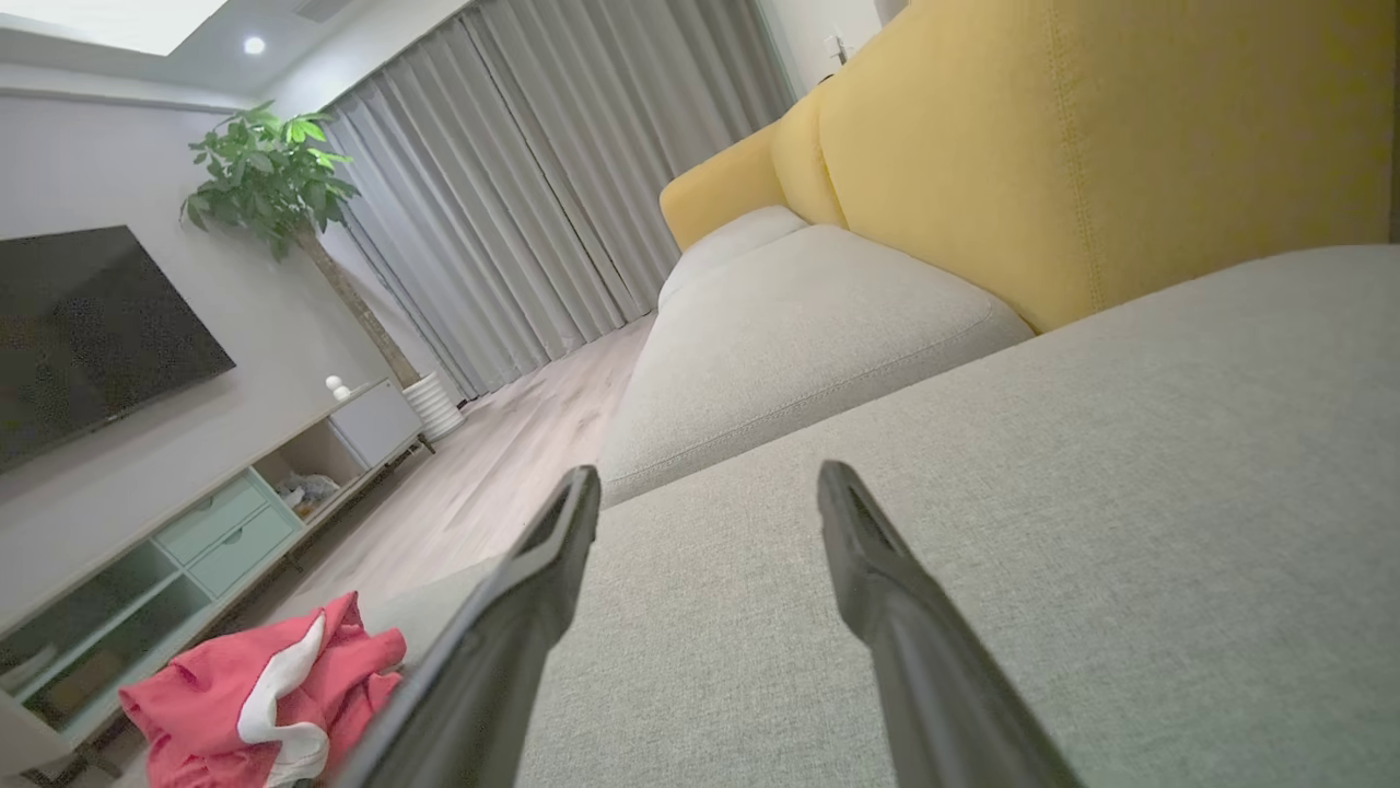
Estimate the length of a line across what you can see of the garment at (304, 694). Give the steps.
Real size ≈ 16.6 cm
Edges: (151, 746), (397, 663)
Apparent size = √((397 − 151)² + (746 − 663)²) = 260 px
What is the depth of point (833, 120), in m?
1.206
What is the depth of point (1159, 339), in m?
0.334
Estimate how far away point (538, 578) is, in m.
0.080
